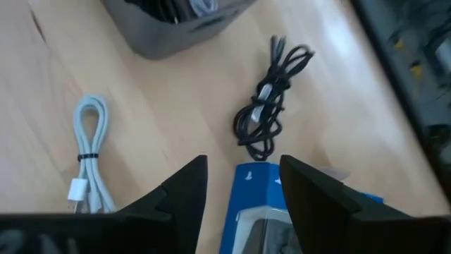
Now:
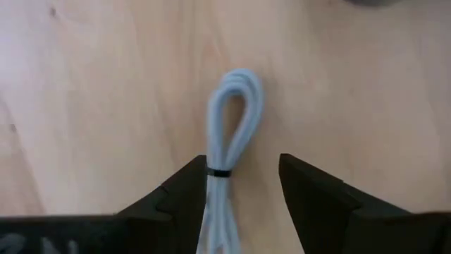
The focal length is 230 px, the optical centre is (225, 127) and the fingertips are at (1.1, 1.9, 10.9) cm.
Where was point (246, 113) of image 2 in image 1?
[99, 120]
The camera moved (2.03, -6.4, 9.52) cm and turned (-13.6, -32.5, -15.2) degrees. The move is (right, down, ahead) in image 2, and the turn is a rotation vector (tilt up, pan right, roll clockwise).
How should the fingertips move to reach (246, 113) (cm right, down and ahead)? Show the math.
Match in image 1: (99, 120)
Lens distortion: small
With the camera's turn undone = (99, 120) rotated by (13.6, 32.5, 15.2) degrees = (250, 53)
Parallax in y = 53 - 113 = -60 px
Pixels from centre = 53 - 127 = -74 px
Depth = (focal length * move down - pixels from centre * move ahead) / parallax = (230 * (-6.4) - (-74) * 9.52) / (-60) = (-1472 - (-704.48)) / (-60) = -767.52 / (-60) = 12.8 cm
Right of the camera = (x - centre x) * depth / focal length = (246 - 225) * 12.8 / 230 = 1.2 cm
Down from the camera = (y - centre y) * depth / focal length = (113 - 127) * 12.8 / 230 = -0.8 cm
From the fingertips = (right, down, depth) - fingertips = (1.2, -0.8, 12.8) - (1.1, 1.9, 10.9) = (0.1, -2.7, 1.9) cm
Would the fingertips close on that exact spot? no
